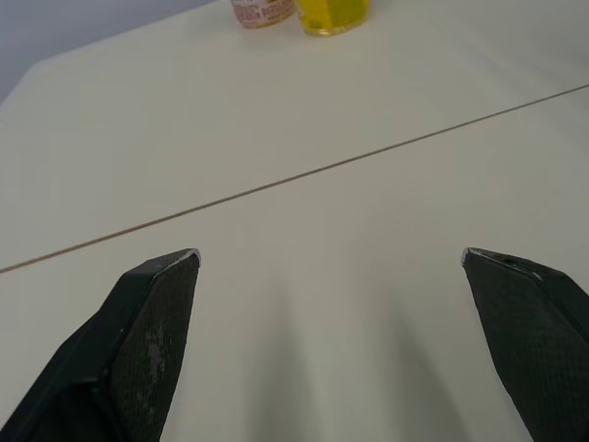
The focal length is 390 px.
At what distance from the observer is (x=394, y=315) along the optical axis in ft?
0.47

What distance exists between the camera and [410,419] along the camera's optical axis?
0.385 feet

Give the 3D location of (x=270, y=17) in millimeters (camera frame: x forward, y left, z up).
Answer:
(379, 24, 200)

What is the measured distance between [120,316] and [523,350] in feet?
0.25

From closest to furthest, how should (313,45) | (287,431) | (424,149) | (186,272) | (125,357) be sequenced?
(125,357), (186,272), (287,431), (424,149), (313,45)

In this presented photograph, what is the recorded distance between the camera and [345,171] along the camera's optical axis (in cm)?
20.4

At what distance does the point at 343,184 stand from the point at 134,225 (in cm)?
12.1

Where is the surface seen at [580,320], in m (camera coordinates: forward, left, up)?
(0.062, -0.047, -0.016)

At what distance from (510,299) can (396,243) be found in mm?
83

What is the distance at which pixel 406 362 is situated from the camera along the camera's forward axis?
130 millimetres

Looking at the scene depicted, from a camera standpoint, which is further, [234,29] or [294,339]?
[234,29]

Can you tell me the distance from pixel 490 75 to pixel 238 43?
24.4 centimetres

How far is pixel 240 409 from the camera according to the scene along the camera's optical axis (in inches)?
5.28

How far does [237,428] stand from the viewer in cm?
12.9

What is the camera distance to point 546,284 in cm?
7.0

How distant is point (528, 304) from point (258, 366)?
0.327 ft

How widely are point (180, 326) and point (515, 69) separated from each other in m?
0.24

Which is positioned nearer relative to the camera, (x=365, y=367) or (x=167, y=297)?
(x=167, y=297)

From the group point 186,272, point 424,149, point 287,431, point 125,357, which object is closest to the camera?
point 125,357

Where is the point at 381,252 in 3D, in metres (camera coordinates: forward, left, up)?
(0.161, -0.036, -0.013)

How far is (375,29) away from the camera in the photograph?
319mm

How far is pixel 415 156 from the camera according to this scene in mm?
198

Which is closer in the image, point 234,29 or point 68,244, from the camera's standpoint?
point 68,244
